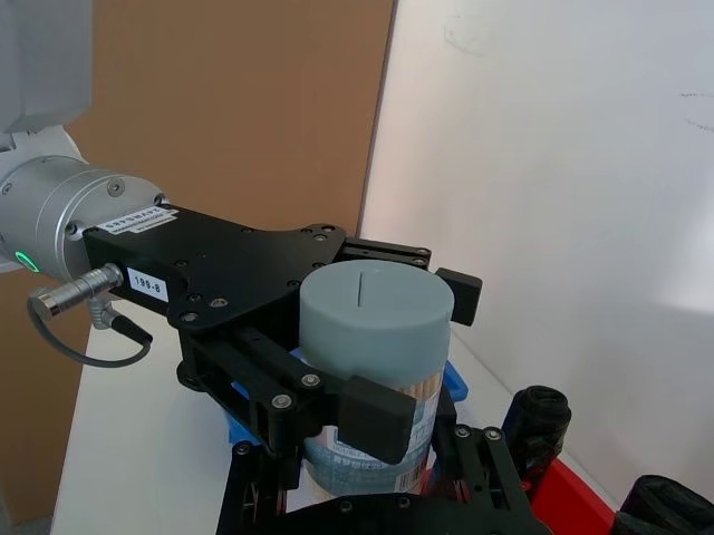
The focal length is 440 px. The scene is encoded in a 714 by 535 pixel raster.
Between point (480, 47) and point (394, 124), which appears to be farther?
point (394, 124)

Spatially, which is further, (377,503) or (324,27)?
(324,27)

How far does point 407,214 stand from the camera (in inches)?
31.04

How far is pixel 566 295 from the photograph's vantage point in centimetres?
48.8

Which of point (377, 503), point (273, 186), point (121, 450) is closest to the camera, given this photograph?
point (377, 503)

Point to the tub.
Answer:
(373, 319)

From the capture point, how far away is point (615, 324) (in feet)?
1.434

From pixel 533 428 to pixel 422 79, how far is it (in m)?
0.593

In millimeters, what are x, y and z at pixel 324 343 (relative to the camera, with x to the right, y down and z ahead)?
(-9, 21, 122)

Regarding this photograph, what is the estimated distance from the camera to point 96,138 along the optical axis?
2.325ft

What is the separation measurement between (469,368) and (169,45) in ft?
2.186

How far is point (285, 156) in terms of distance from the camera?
2.726 ft

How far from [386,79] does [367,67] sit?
48 mm

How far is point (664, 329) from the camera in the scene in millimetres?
394

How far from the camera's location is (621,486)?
0.435 metres

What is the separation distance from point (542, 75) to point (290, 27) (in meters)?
0.431

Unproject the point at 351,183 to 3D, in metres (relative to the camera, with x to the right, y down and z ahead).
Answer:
(-0.006, -0.175, 0.907)

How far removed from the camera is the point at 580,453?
47.7 cm
